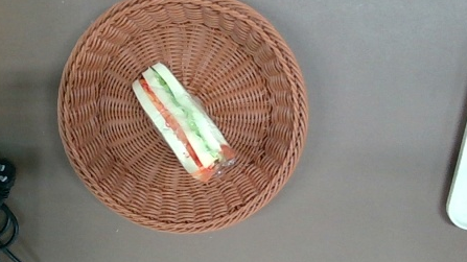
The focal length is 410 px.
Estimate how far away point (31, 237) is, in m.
0.600
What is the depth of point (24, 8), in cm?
50.2
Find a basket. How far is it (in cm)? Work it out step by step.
Pixel: (231, 58)
Edges: (59, 110), (306, 110)
Size in the image = 306 - 59 = 247 px
Actual size ~ 28.7 cm
Depth = focal length * actual size / size in the image = 410 * 28.7 / 247 = 47.6 cm
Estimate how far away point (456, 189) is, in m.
0.515
